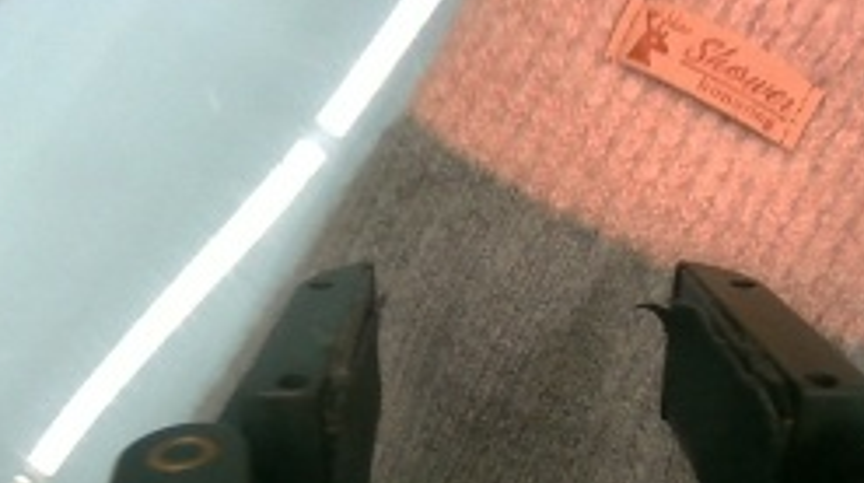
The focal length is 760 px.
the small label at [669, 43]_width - 0.5 in
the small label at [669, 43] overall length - 1.6 in
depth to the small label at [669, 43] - 5.5 in
